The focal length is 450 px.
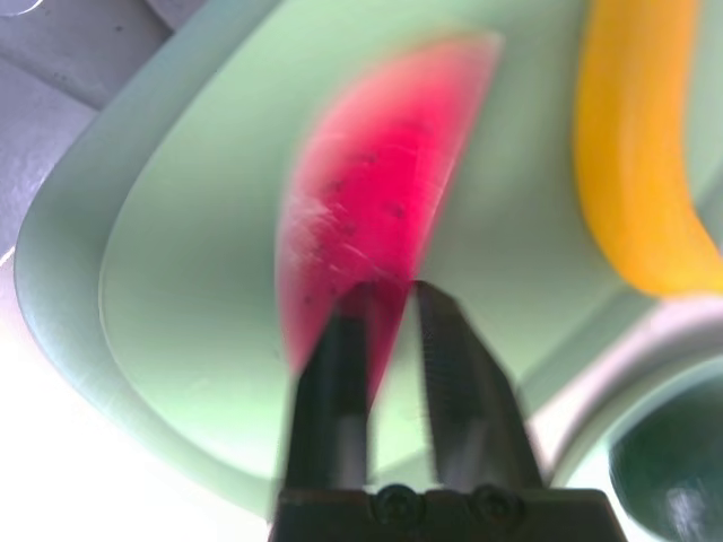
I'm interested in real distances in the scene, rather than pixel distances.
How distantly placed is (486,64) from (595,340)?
0.135m

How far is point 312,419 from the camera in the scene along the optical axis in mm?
87

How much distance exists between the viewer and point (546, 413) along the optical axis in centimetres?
21.8

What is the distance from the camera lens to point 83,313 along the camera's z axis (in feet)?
0.570

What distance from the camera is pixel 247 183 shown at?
0.543 feet

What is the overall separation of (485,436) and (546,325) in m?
0.137

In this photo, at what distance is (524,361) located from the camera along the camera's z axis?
20.8 cm

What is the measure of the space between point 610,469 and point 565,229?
4.88 inches

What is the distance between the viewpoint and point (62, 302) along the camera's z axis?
0.171 metres

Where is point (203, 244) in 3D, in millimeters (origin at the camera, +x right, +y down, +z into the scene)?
(-58, -10, 171)

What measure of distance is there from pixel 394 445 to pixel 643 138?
0.164 metres

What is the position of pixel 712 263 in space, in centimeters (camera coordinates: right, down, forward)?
(14.1, -0.3, 17.4)

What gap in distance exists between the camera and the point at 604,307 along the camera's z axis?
20.3cm

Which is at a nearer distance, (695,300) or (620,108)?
(620,108)

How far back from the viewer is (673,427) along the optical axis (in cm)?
20.2
